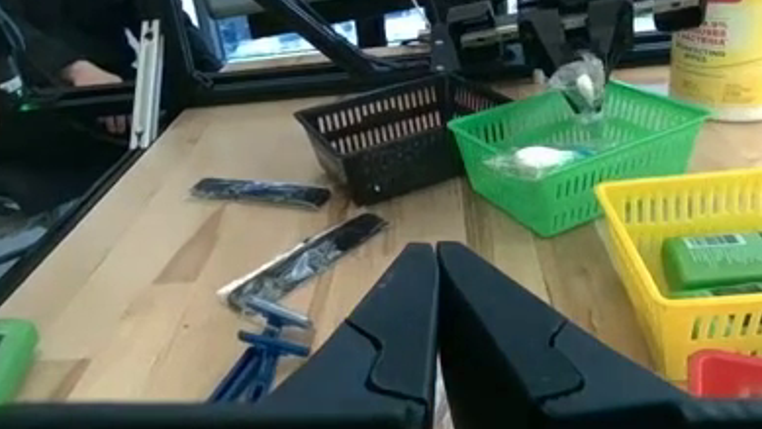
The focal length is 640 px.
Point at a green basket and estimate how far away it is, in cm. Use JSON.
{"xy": [665, 136], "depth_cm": 41.9}
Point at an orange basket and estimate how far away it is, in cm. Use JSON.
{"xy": [729, 377], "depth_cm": 23.9}
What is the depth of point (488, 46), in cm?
48.7
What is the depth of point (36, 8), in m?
1.456
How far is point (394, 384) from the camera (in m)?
0.060
